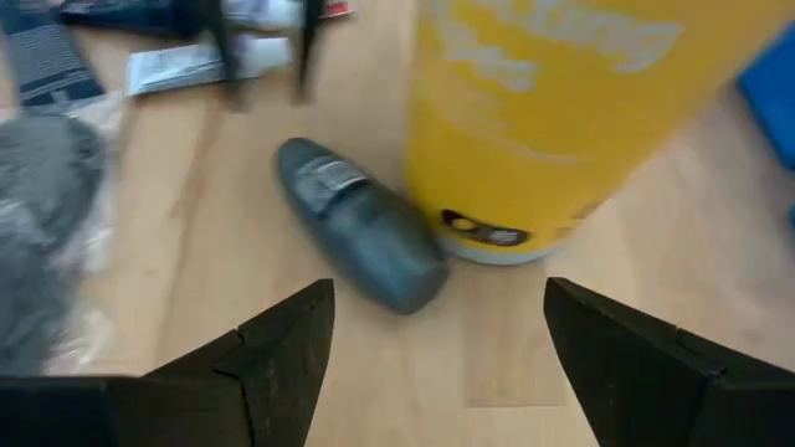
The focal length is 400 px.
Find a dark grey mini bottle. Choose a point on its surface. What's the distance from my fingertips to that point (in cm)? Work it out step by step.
Where the fingertips would meet: at (438, 293), depth: about 10.9 cm
Dark grey mini bottle: at (362, 242), depth: about 17.0 cm
Forward = object depth - fingertip depth = 17.0 - 10.9 = 6.1 cm
Right of the fingertips: about -2.6 cm
Down from the fingertips: about -1.1 cm
Total distance = sqrt(forward^2 + right^2 + down^2) = sqrt(6.1^2 + (-2.6)^2 + (-1.1)^2) = 6.7 cm
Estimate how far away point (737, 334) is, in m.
0.201
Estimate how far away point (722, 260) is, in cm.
22.0
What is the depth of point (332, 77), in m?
0.264
